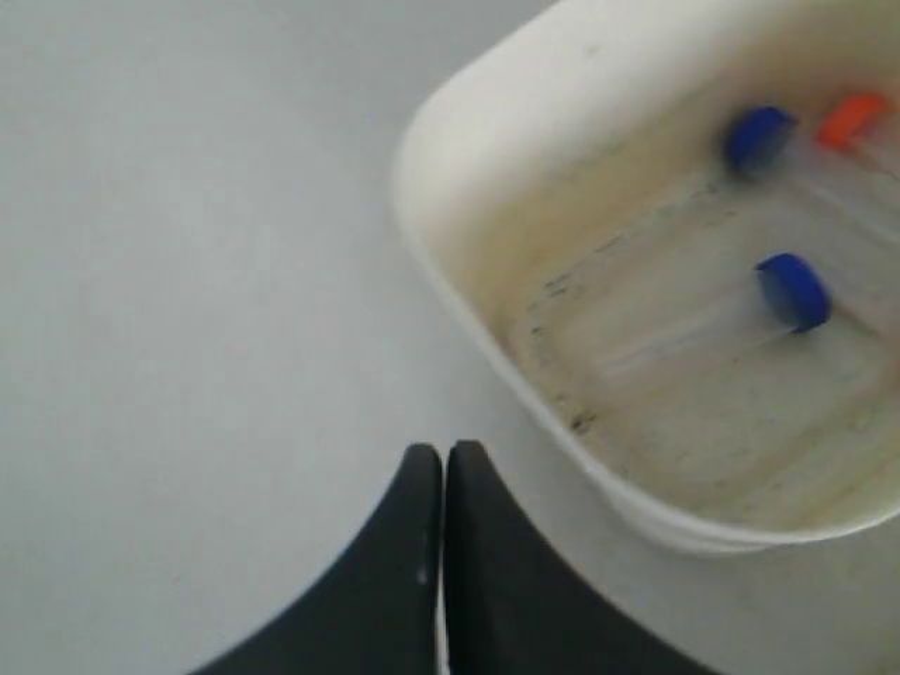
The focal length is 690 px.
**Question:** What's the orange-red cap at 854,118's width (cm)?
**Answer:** 1.8

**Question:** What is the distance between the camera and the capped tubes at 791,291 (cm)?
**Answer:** 31.1

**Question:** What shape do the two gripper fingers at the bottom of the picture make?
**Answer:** Each one tapers upward to a narrow tip, like a slim triangle.

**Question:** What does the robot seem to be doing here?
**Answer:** It seems to be picking up or placing capped tubes at an open bin.

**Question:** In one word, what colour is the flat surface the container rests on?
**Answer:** Grey

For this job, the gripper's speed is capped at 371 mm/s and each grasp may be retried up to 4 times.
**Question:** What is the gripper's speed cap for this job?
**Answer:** 371 mm/s

